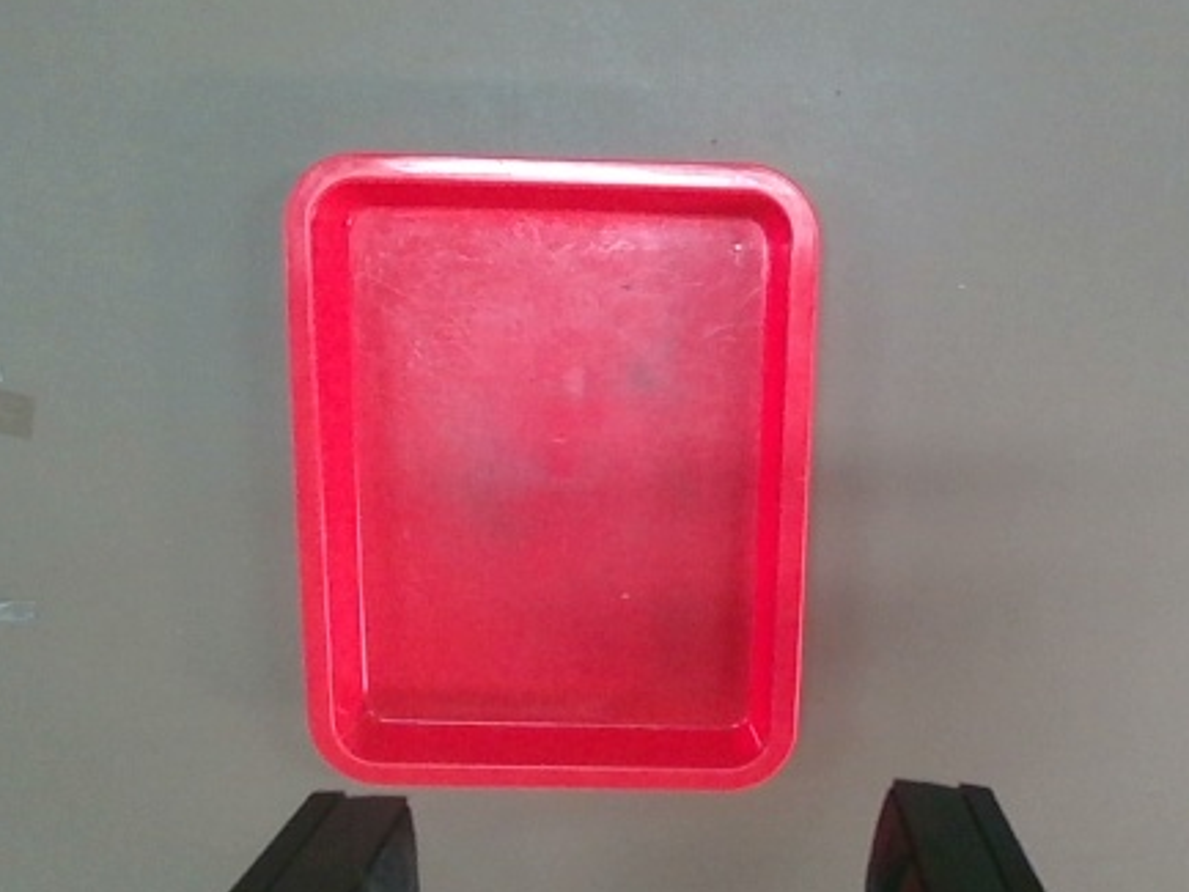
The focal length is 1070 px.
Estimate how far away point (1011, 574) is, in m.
0.597
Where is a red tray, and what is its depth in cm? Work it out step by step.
Location: (553, 358)
Edge pixels: (545, 782), (552, 162)
Size in the image = √((552 − 545)² + (782 − 162)²) = 620 px
Real size ≈ 33.0 cm
Distance = focal length × real size / size in the image = 1070 × 33.0 / 620 = 57.0 cm
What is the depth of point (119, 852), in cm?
61.8
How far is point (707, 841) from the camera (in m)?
0.626
